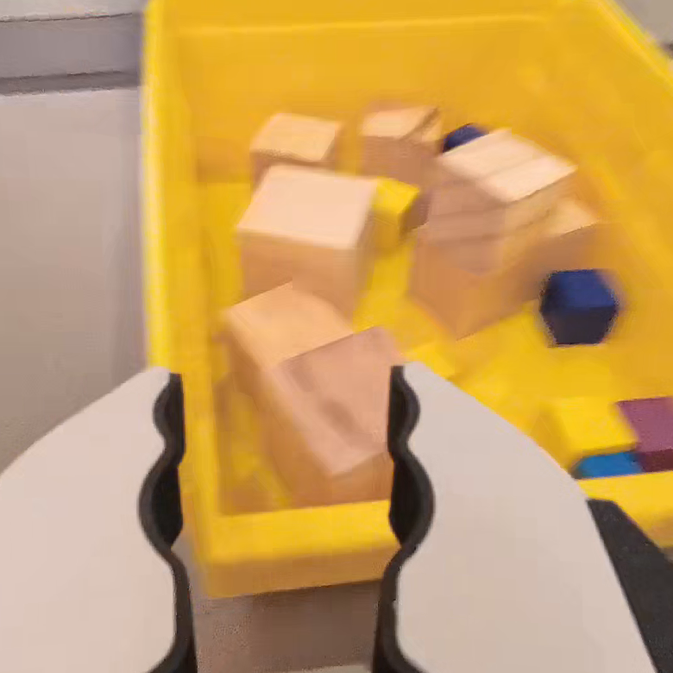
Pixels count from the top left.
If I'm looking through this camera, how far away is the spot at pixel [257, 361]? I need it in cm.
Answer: Approx. 26.3 centimeters.
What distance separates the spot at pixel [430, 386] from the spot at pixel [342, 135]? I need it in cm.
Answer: Approx. 32.4 centimeters.
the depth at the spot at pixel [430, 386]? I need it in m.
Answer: Approx. 0.118 meters.
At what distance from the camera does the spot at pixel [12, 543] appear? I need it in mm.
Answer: Approx. 80 millimeters.
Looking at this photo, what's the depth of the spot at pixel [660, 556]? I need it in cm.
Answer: Approx. 8.3 centimeters.
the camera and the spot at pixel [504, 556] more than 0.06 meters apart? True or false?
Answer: True.
